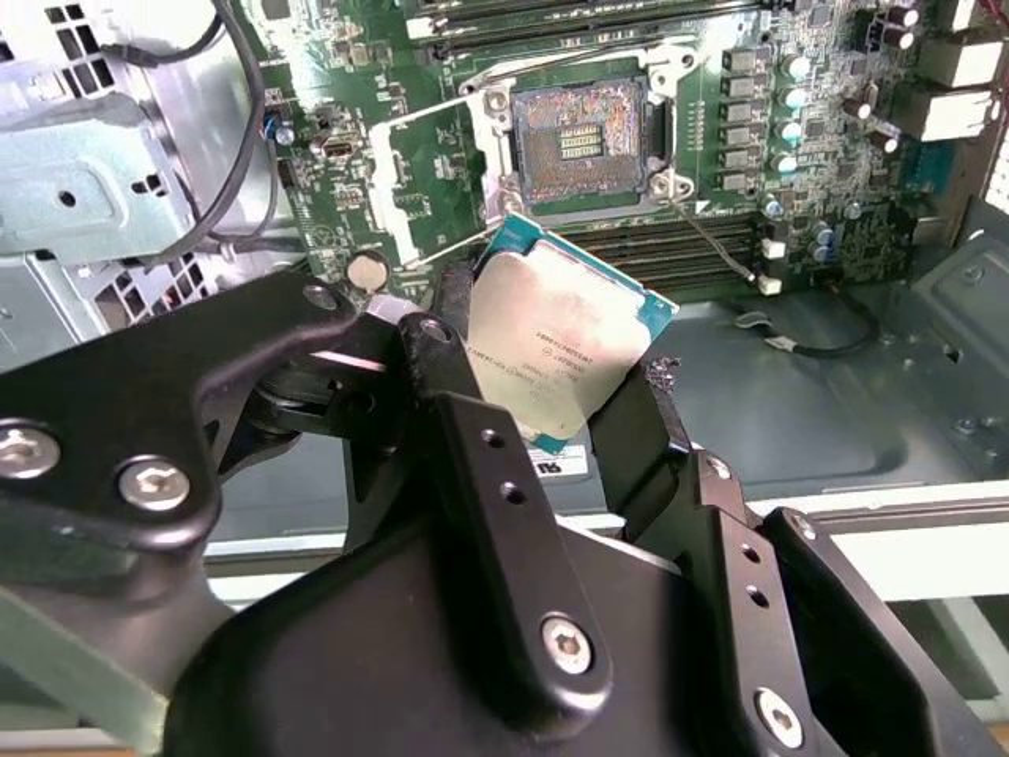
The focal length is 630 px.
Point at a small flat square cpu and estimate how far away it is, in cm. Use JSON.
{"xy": [555, 338], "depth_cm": 14.5}
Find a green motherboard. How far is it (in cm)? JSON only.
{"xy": [820, 128], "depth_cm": 27.8}
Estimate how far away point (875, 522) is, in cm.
21.0
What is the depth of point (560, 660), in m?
0.060
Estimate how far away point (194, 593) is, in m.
0.063
